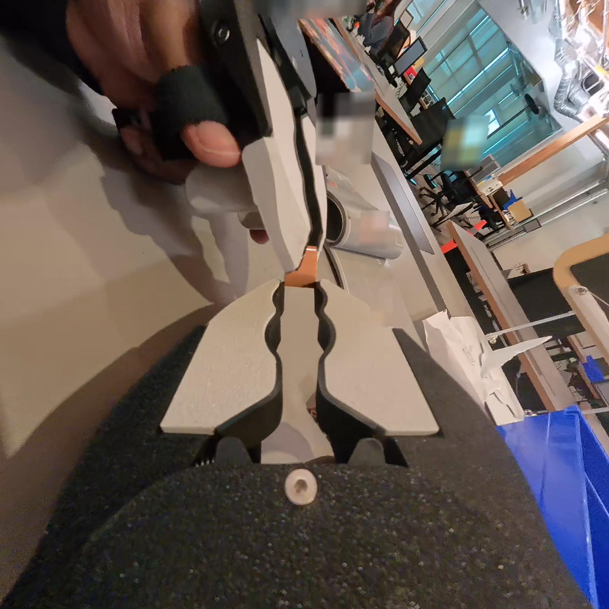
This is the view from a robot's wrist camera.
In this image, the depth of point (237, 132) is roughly 10.9 centimeters.
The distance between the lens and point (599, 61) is 433.2 centimeters.
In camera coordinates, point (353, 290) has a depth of 28.8 centimeters.
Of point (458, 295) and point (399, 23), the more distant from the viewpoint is point (399, 23).
